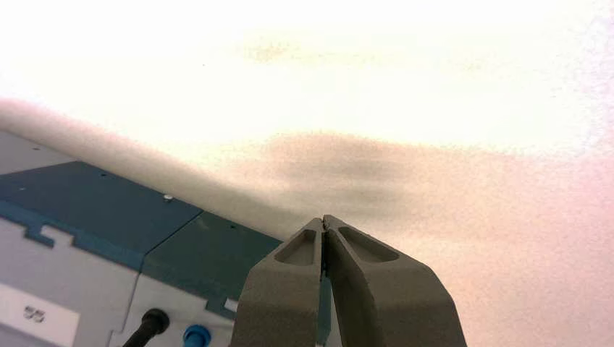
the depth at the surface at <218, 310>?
Roughly 0.157 metres.
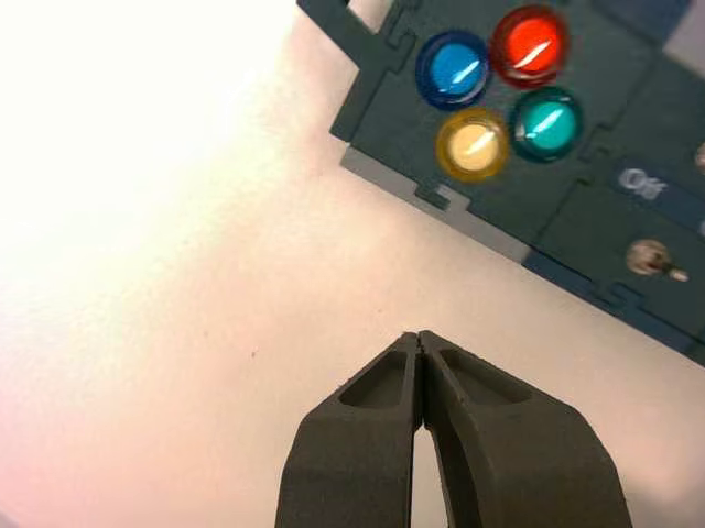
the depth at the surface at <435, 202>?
Roughly 0.230 metres.
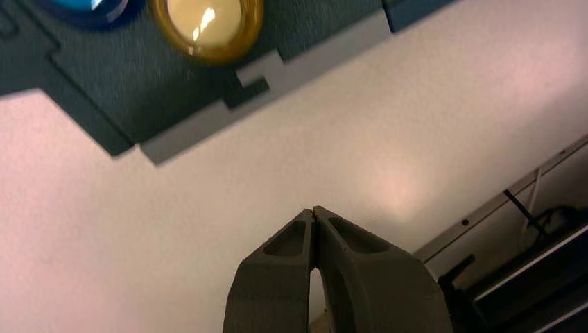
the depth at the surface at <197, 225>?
Roughly 0.248 metres.
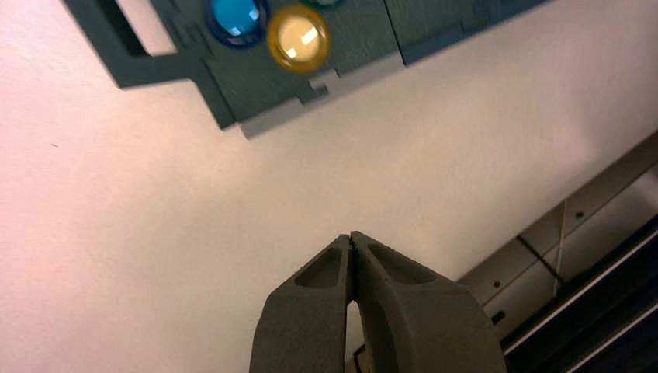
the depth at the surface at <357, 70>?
Roughly 0.191 metres.
